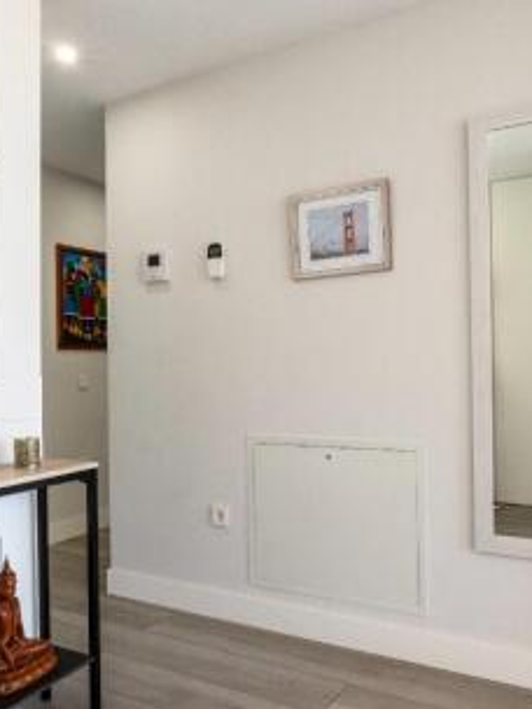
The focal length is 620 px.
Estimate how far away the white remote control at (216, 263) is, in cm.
267.1
